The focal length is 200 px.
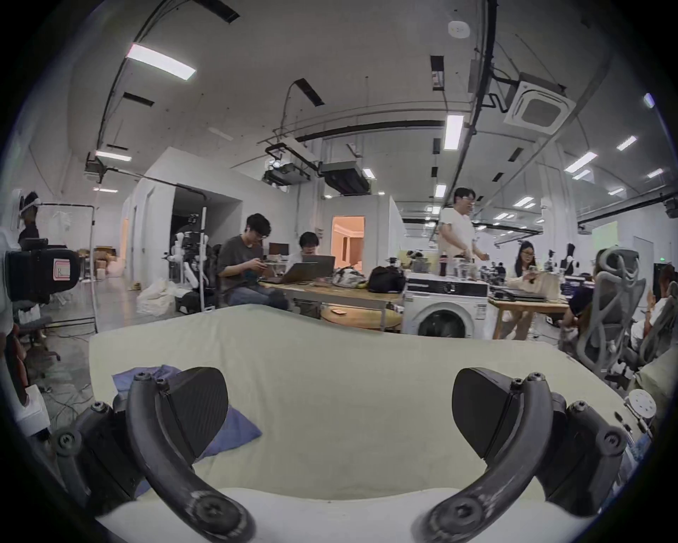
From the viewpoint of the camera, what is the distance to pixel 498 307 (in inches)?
42.04

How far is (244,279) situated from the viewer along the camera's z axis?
1.670m

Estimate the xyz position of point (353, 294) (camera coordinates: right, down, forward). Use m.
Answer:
(0.088, 0.139, 1.234)

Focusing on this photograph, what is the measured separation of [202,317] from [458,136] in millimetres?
4553

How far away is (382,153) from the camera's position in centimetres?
668.2

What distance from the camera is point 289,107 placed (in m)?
4.477

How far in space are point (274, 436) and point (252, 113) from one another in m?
7.134

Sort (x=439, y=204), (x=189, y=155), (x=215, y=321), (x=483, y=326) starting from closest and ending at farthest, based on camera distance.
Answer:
1. (x=215, y=321)
2. (x=483, y=326)
3. (x=189, y=155)
4. (x=439, y=204)

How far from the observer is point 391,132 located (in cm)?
542.9

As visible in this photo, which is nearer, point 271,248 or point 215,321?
point 215,321

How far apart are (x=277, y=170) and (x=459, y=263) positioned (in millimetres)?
5609

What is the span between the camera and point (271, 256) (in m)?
4.914

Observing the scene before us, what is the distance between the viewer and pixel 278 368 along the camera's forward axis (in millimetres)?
588

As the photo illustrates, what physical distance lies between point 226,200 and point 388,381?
548.5 cm

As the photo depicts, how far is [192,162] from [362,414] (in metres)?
5.166

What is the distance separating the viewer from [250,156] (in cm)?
589.0

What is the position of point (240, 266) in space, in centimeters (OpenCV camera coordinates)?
(-84.4, -4.6, 159.3)

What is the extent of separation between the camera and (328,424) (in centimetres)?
36.5

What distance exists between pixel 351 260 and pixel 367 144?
422.4 cm

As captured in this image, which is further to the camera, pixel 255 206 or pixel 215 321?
pixel 255 206

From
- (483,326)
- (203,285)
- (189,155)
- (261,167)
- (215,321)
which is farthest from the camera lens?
(261,167)

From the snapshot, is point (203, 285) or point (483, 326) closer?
point (483, 326)

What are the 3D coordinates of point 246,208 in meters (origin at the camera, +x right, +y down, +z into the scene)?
(-2.467, -1.690, 4.837)
